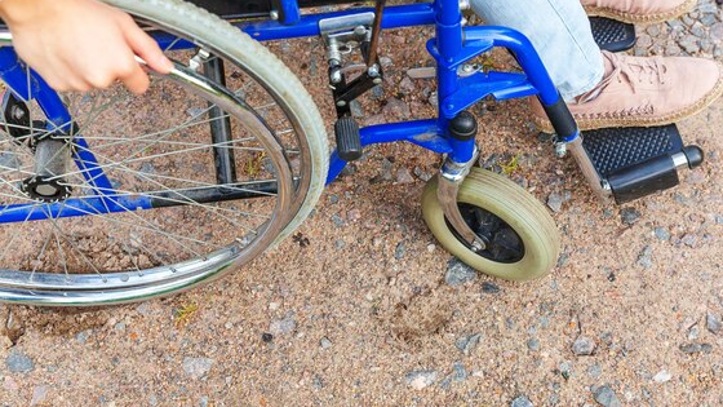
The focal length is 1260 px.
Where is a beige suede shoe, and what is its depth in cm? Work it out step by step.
Position in the image: (644, 93)
Opposite edges: (536, 114), (722, 75)
Apparent span = sqrt((722 - 536)**2 + (114 - 75)**2) = 190 px
True span ~ 28.6 cm
Distance = focal length * true span / apparent span = 1260 * 28.6 / 190 = 189.7 cm
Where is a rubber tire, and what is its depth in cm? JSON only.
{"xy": [238, 51], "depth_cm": 137.0}
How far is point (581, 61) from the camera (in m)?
1.76
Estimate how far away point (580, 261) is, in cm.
192.3
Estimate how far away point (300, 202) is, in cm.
161.2
